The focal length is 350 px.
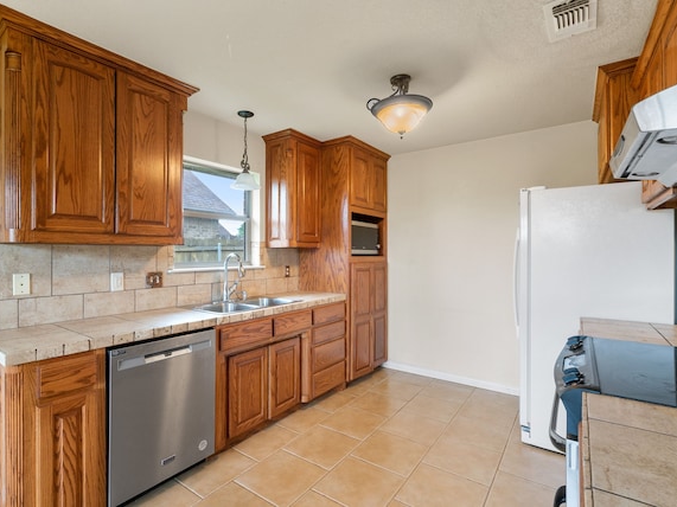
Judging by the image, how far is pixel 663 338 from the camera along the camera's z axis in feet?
5.83

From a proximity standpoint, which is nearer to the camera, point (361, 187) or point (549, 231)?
point (549, 231)

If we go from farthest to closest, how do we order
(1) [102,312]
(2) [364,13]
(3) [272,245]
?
(3) [272,245] → (1) [102,312] → (2) [364,13]

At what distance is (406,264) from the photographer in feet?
12.8

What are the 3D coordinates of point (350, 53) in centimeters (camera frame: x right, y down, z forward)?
(6, -110, 193)

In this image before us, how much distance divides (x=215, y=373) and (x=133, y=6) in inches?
76.8

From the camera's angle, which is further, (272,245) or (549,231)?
(272,245)

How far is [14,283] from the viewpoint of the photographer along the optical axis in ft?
5.78

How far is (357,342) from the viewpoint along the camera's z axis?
138 inches

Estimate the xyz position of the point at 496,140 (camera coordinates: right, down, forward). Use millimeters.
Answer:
(1496, -1079, 3391)

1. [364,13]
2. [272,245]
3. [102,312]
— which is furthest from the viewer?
[272,245]

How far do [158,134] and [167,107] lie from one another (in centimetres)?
20

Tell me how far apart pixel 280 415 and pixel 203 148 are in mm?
2207

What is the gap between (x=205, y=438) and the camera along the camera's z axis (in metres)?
2.06

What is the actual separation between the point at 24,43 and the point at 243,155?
5.28ft

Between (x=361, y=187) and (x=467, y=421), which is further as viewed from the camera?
(x=361, y=187)

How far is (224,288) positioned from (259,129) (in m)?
1.45

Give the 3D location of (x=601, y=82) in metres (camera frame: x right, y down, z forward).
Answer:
(1.63, -1.07, 2.24)

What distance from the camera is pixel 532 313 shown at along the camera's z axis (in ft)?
7.89

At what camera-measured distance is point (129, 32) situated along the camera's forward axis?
1716mm

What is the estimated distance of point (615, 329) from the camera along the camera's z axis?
1944 millimetres

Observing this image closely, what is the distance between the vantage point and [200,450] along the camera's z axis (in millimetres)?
2037

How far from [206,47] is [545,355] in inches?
110
